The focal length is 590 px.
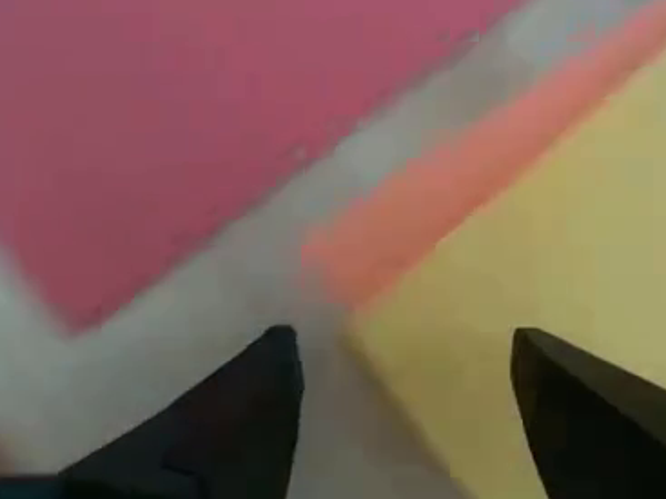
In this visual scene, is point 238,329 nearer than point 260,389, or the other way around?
point 260,389

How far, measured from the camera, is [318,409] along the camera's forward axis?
0.351 ft

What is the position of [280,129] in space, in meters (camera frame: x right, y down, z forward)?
(-0.010, -0.023, 0.116)

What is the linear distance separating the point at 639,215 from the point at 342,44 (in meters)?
0.075

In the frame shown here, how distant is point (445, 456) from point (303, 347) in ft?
0.111

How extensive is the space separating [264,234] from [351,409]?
0.118 feet

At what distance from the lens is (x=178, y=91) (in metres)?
0.114

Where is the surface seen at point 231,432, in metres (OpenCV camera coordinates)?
(-0.011, 0.020, 0.065)

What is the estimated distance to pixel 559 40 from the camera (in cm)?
13.3

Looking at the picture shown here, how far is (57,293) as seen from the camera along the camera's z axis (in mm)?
102

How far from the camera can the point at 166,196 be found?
0.358 ft

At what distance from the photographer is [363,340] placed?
4.37 inches

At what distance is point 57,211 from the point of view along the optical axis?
10.5 cm

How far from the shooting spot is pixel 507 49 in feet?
0.426

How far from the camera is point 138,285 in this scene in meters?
0.105

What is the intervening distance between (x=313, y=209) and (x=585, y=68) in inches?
2.87

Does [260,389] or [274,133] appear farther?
[274,133]

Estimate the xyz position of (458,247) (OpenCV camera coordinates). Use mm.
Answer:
(25, 0, 119)

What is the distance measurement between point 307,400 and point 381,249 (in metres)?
0.032

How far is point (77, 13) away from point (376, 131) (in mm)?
61
